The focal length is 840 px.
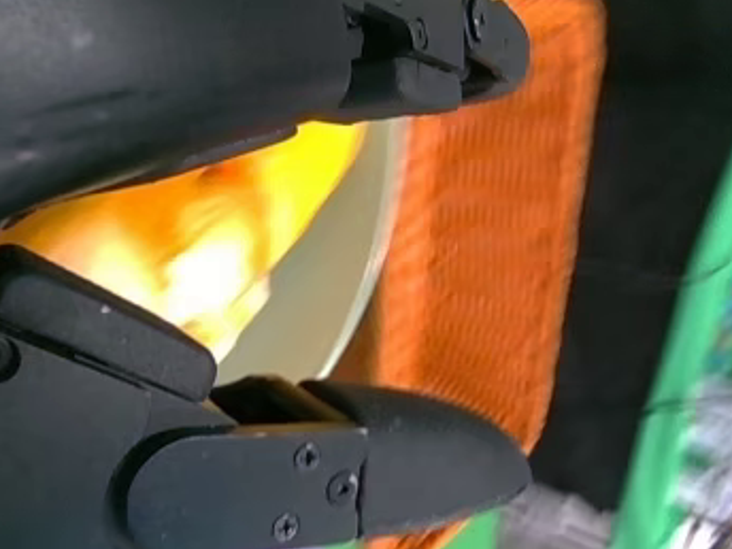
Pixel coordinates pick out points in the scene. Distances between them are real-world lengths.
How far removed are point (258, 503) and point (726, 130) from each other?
0.934 metres

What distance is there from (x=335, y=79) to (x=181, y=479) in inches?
1.88

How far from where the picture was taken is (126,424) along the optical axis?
0.301ft

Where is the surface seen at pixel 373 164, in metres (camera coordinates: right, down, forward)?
(0.003, -0.044, 0.339)

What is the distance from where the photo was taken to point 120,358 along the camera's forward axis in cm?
9.4

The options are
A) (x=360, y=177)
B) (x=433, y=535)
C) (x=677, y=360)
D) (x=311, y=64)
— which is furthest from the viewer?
(x=677, y=360)

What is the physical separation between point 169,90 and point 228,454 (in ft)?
0.142

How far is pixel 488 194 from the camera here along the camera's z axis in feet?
1.679

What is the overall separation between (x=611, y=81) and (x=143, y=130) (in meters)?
0.962

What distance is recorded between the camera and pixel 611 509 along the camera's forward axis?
116.7 centimetres

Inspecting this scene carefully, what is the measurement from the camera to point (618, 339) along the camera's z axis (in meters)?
1.076

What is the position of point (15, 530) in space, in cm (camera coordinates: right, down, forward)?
(-3.7, 2.7, 8.7)

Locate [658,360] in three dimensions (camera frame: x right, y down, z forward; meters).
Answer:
(0.372, 0.110, 1.056)

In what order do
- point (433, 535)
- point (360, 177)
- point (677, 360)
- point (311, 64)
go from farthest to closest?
point (677, 360)
point (433, 535)
point (360, 177)
point (311, 64)

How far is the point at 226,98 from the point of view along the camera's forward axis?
0.260 ft

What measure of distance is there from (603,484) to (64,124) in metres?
1.191

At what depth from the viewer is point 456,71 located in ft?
0.441

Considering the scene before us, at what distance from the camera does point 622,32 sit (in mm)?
943

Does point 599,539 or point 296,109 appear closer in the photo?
point 296,109

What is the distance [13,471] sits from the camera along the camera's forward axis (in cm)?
8.6

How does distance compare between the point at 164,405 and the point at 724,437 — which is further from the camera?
the point at 724,437
